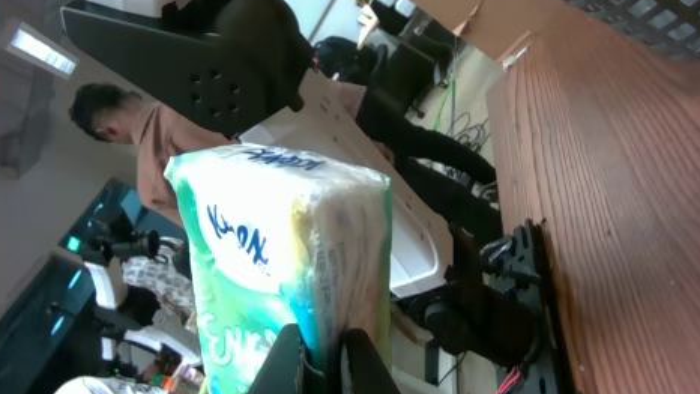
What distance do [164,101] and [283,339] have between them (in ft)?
0.848

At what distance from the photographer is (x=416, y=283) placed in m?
0.418

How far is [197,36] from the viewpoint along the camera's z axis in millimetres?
274

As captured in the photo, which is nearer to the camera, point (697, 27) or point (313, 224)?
point (313, 224)

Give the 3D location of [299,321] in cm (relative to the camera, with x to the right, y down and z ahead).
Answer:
(-0.9, 2.2, 8.8)

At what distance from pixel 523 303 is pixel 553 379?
82mm

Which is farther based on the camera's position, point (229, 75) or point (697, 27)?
point (697, 27)

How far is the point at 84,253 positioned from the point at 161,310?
0.308 m

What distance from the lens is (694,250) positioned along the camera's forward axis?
15.44 inches

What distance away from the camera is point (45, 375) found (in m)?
4.217

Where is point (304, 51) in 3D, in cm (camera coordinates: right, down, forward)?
(-3.2, -10.1, 33.3)

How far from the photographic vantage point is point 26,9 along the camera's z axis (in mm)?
3900

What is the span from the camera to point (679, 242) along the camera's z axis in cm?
40.6

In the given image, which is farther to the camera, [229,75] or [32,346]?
[32,346]

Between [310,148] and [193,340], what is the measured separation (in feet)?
3.796

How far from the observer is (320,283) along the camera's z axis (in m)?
0.086

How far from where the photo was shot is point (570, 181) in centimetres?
56.8

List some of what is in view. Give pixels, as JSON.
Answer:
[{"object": "pack", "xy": [284, 250]}]
